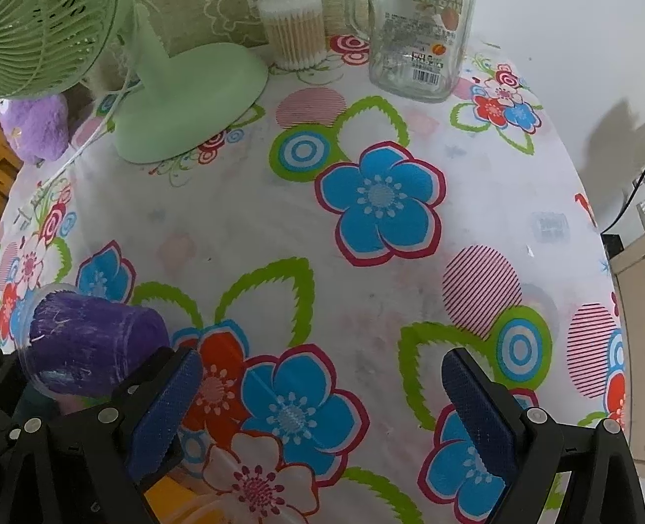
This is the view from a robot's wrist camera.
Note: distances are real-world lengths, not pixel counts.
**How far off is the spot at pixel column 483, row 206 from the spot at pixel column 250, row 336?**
169 millimeters

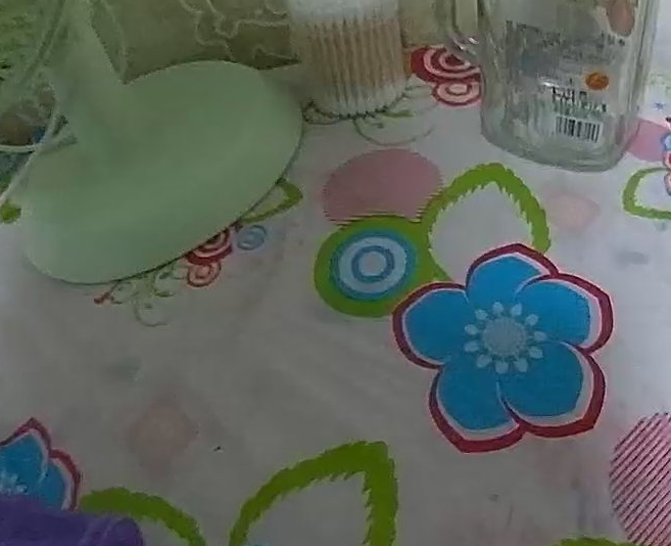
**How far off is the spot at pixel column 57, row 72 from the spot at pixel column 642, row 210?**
286 millimeters

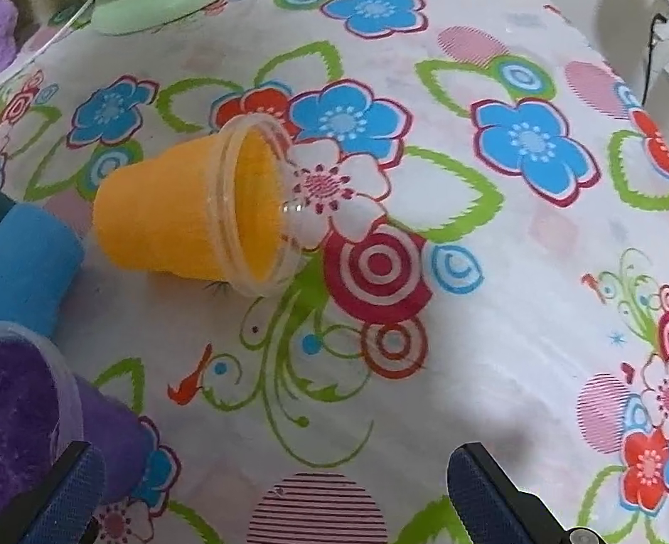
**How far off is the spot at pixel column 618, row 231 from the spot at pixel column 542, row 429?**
121 millimeters

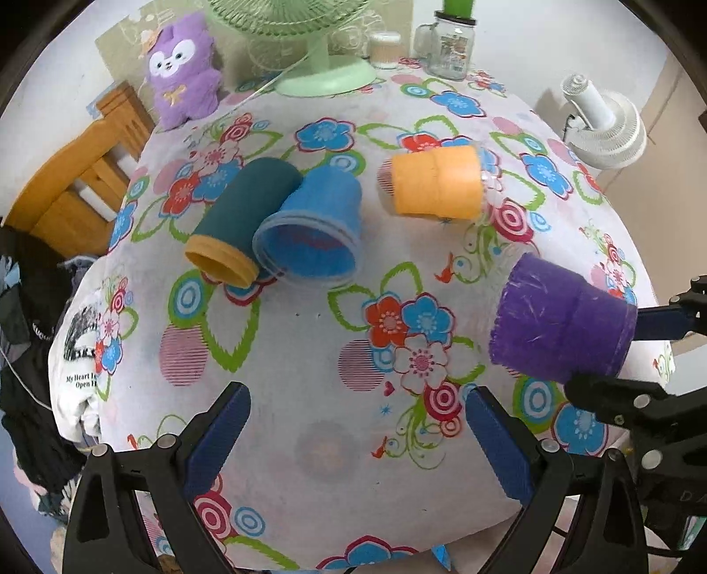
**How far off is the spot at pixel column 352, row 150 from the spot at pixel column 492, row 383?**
272 millimeters

